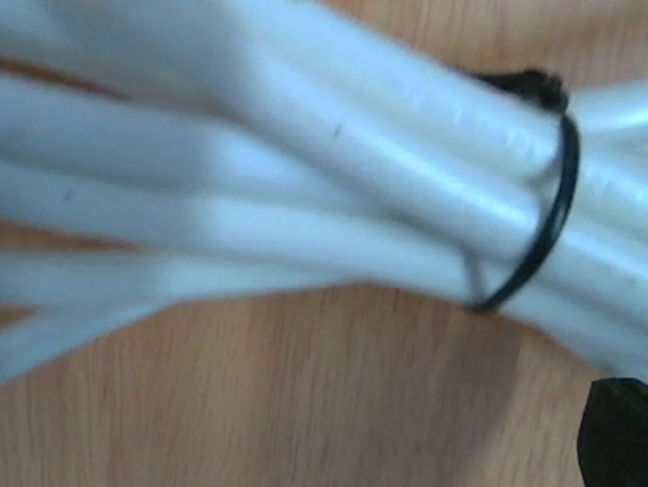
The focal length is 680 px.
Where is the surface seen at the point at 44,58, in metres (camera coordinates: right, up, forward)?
(-0.029, 0.019, 0.067)

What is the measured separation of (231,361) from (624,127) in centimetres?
7.1

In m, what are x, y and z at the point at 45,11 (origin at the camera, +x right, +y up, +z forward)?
(-0.028, 0.023, 0.064)

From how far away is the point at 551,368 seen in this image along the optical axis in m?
0.119

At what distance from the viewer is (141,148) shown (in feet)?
0.208

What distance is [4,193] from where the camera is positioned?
6.5 cm

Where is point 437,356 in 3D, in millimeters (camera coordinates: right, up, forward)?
(19, -18, 117)

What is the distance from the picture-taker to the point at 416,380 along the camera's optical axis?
119 millimetres

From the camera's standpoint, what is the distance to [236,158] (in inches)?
2.51

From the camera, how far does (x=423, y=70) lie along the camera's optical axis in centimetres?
6.2

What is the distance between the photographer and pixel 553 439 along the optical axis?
0.125 metres

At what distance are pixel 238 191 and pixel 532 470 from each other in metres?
0.088

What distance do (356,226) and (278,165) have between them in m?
0.010

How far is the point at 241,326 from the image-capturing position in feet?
0.370

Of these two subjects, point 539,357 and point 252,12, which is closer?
point 252,12

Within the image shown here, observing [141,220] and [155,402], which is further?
[155,402]

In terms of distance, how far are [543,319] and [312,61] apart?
0.035 meters

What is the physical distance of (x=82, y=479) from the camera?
0.123m

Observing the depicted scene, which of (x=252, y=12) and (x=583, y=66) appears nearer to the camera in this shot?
(x=252, y=12)

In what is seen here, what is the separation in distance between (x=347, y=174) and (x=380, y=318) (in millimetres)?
56
